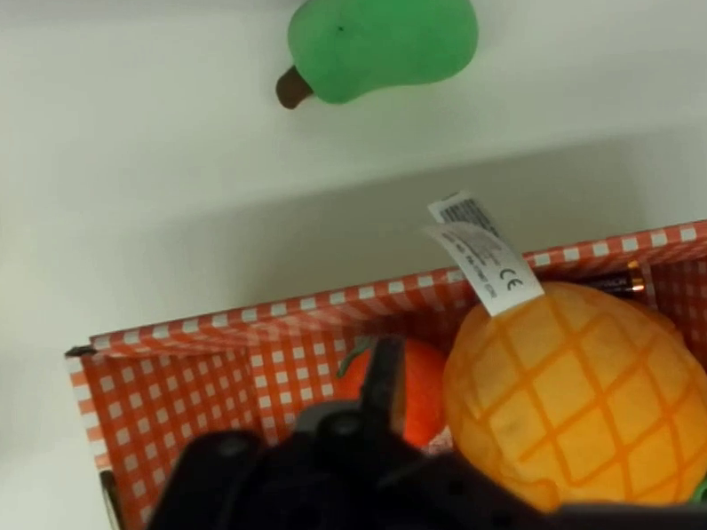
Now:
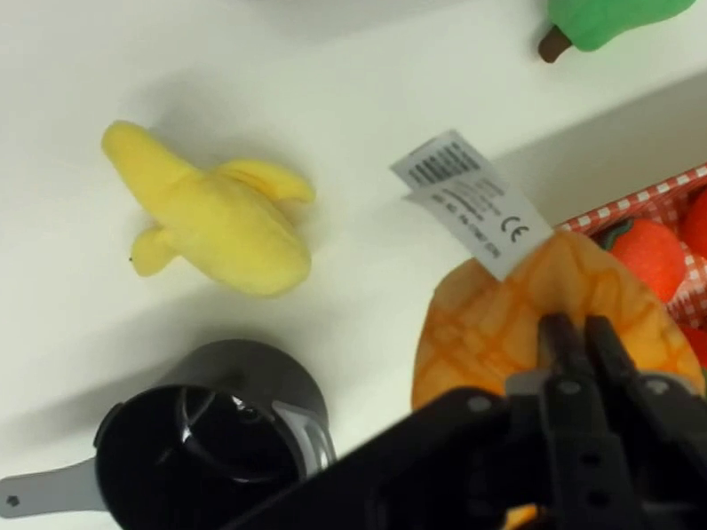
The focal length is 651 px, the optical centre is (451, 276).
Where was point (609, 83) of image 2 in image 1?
[369, 149]
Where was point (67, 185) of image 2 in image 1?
out of view
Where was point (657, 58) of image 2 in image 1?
[434, 131]
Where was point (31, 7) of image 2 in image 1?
out of view
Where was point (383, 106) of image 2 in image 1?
[76, 119]
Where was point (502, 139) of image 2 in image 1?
[223, 191]
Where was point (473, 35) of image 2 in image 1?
[204, 56]
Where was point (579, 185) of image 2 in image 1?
[313, 267]
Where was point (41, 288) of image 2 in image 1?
out of view
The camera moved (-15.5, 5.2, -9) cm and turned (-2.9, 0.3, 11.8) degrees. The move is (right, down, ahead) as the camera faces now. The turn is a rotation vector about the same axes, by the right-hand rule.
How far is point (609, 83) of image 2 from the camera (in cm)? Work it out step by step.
Match in image 1: (369, 149)
Lens distortion: small
Corrected for the turn = (369, 149) rotated by (2.9, -0.3, -11.8) degrees = (337, 135)
Parallax in x = 337 − 609 = -272 px
Pixels from centre = 337 − 451 = -114 px
Depth = (focal length × move right − pixels from centre × move ahead) ÷ parallax = (651 × (-15.5) − (-114) × (-9)) ÷ (-272) = (-10090.5 − 1026) ÷ (-272) = -11116.5 ÷ (-272) = 40.9 cm
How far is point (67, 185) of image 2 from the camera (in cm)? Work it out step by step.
Match in image 1: out of view, so can't triangulate
Depth by eye ≈ 39.9 cm
